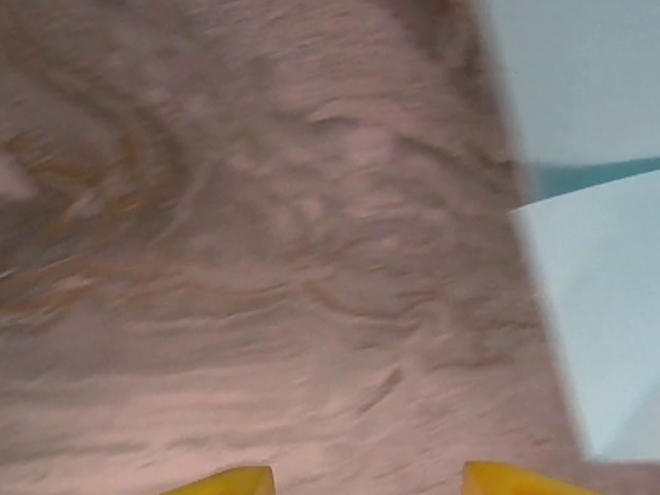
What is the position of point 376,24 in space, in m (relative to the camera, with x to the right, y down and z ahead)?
(0.019, -0.090, 0.268)

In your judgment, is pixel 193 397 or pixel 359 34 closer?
pixel 193 397

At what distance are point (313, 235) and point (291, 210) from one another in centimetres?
1.2

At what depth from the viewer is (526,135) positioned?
234 mm

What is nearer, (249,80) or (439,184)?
(249,80)

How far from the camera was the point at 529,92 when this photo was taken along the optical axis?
0.23 metres

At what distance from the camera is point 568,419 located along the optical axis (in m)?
0.30

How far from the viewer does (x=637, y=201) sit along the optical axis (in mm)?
210

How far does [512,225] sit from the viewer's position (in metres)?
0.30

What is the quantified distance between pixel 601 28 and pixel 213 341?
16.0 cm

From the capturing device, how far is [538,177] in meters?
0.23

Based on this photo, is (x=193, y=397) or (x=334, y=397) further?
(x=334, y=397)

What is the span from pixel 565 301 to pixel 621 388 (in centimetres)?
3.5

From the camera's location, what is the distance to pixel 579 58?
0.22m

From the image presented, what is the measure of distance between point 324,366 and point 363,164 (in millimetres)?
78

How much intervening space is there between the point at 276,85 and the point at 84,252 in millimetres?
90

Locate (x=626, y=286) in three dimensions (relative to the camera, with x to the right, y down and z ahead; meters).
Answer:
(0.098, 0.013, 0.216)

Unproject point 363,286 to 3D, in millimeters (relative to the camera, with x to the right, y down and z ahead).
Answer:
(13, 15, 248)

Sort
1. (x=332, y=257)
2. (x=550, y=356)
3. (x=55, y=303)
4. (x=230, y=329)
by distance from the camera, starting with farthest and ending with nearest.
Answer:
(x=550, y=356) → (x=332, y=257) → (x=230, y=329) → (x=55, y=303)

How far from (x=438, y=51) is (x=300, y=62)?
7.2 centimetres

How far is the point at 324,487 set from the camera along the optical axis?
0.752ft

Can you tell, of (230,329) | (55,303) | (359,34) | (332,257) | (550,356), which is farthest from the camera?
(550,356)

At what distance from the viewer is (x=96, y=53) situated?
205 mm
